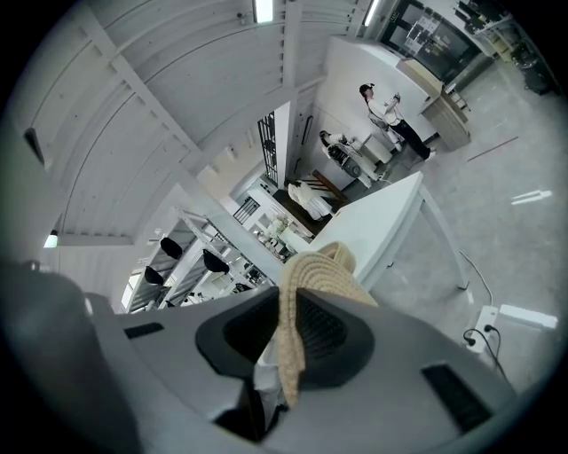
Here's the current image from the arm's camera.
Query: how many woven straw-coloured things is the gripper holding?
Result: the gripper is holding one woven straw-coloured item.
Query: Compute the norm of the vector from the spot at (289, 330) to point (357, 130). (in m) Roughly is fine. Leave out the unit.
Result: 4.0
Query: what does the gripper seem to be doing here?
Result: it seems to be picking up or carrying a woven, straw-coloured item near a white table.
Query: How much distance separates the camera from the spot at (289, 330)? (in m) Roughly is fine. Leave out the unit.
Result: 0.1
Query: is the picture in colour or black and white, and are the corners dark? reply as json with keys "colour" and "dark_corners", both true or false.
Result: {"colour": true, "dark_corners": true}
